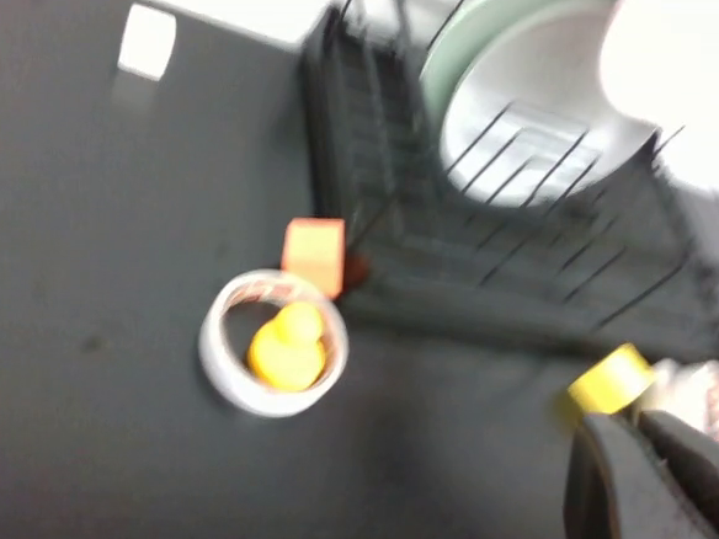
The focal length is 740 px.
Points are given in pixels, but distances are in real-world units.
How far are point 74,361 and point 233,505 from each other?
0.405ft

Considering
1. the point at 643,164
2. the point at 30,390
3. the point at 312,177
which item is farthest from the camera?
the point at 643,164

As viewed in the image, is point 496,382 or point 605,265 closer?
point 496,382

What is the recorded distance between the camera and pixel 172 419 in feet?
1.42

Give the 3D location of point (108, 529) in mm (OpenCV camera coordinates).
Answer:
(-129, 134, 381)

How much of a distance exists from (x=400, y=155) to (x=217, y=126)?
0.547ft

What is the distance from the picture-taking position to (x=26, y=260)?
45.2 cm

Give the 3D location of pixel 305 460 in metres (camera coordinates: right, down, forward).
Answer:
(-0.033, 0.119, 0.458)

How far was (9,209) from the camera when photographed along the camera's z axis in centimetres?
46.8

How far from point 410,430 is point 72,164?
296 mm

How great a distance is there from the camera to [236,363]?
0.46 m

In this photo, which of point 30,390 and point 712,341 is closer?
point 30,390

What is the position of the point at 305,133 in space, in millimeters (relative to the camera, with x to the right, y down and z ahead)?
(-47, -119, 647)

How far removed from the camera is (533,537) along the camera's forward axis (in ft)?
1.66

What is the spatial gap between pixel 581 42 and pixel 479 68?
82 millimetres

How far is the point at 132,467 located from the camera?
406 mm

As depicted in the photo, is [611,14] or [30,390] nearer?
[30,390]

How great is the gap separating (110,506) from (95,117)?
29.1 cm

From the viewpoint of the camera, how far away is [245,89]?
645 millimetres

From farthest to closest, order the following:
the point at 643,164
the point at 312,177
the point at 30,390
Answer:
the point at 643,164
the point at 312,177
the point at 30,390

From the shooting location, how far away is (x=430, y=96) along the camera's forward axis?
603 mm

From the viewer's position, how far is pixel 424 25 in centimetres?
74.6

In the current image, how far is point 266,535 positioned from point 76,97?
0.34 m
